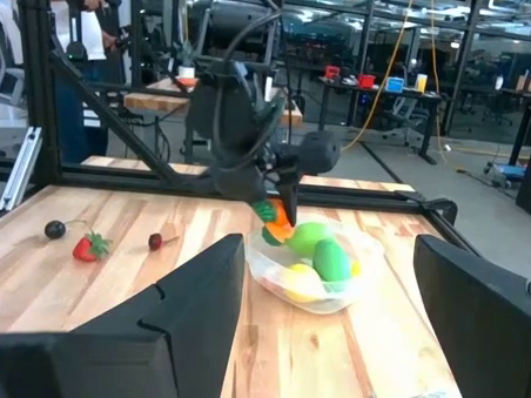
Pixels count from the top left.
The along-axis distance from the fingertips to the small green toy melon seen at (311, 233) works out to 0.38 metres.
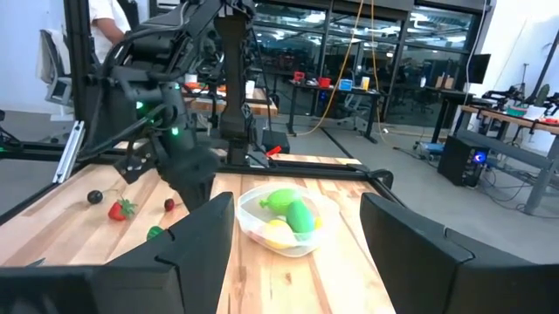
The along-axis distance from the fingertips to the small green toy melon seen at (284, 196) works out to 0.38 metres.
